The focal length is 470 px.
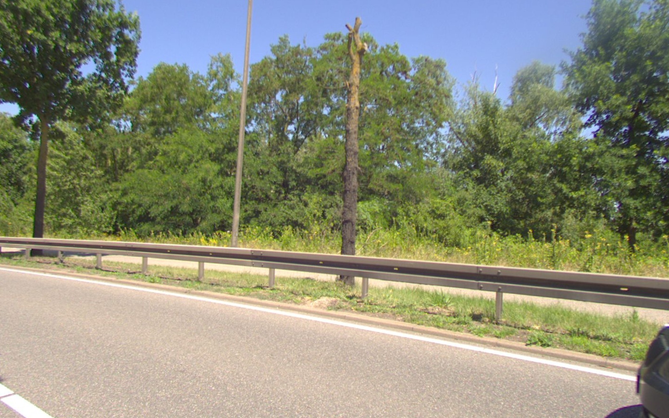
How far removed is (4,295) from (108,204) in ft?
78.9

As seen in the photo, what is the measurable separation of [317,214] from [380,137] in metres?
5.23

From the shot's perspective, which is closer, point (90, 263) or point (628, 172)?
point (90, 263)

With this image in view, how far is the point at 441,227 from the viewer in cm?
1676

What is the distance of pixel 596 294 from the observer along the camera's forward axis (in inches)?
198

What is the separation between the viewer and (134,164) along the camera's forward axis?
32.7m

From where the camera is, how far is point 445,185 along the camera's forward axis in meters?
23.9

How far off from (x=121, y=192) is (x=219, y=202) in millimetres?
9597

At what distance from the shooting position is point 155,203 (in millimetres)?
23611

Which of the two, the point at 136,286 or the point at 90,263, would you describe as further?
the point at 90,263

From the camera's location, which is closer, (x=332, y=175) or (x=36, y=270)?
(x=36, y=270)

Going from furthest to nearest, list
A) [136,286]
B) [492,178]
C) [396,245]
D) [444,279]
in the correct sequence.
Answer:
[492,178], [396,245], [136,286], [444,279]

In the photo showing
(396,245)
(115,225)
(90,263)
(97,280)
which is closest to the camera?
(97,280)

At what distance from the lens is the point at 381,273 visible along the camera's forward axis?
6636mm

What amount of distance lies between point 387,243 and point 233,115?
57.5 ft

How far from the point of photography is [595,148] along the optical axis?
51.8 ft

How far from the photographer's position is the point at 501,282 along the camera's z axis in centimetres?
562

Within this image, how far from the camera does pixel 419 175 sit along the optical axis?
23.8m

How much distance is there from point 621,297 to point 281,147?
2487 cm

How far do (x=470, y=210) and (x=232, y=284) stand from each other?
16160 millimetres

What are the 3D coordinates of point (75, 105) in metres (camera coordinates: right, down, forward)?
(-8.27, -3.21, 14.71)

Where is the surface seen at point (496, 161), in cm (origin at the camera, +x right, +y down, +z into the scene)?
(789, -227, 2358)

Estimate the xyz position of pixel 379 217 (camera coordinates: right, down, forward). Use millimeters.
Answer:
(2119, 371, 22527)
